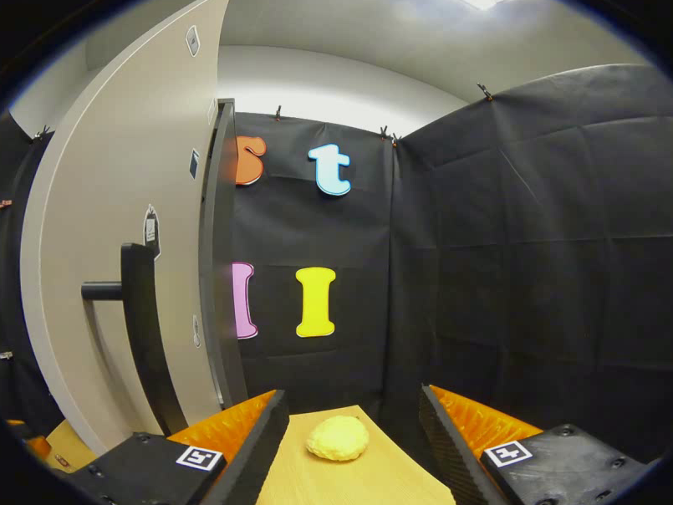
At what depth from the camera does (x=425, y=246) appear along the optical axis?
0.90m

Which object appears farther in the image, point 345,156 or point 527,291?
point 345,156

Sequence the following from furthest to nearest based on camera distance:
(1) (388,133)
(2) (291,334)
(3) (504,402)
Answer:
(1) (388,133) > (2) (291,334) > (3) (504,402)

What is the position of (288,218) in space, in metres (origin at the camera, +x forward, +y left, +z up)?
(0.958, 0.173, 0.140)

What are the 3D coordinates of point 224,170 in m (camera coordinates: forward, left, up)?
(0.454, 0.211, 0.176)

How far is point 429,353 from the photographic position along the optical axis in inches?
32.51

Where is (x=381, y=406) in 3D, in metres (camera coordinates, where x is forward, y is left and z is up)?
(1.022, -0.199, -0.793)

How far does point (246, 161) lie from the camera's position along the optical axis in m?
0.90

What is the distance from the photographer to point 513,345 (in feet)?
1.78

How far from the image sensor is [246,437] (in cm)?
8.2

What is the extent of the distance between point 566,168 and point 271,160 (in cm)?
94.6

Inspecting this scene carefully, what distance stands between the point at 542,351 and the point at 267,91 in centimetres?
145.9

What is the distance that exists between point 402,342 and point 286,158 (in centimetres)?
91.7

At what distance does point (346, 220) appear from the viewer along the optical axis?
1.02 m

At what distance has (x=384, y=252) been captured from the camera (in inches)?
42.05

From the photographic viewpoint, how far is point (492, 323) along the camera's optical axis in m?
0.62

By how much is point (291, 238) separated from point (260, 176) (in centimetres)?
28.7

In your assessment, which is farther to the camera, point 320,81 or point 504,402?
point 320,81

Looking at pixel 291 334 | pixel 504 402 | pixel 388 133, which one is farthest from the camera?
pixel 388 133

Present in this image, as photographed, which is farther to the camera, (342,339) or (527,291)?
(342,339)

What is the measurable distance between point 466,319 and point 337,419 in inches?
20.25

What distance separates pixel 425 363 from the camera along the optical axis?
2.723ft

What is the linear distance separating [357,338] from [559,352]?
0.75 metres
